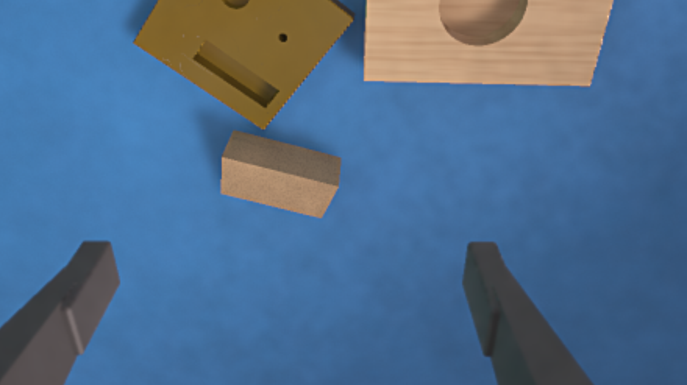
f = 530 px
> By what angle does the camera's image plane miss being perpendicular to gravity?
36°.
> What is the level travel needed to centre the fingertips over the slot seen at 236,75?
5.4 centimeters.
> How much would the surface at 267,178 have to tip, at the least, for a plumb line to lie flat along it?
59°.
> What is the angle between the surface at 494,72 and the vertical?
90°.
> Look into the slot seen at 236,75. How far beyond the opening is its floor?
0.8 centimeters.
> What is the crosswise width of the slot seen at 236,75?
1.3 centimeters.
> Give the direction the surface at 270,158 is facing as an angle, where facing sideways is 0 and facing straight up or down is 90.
0°.
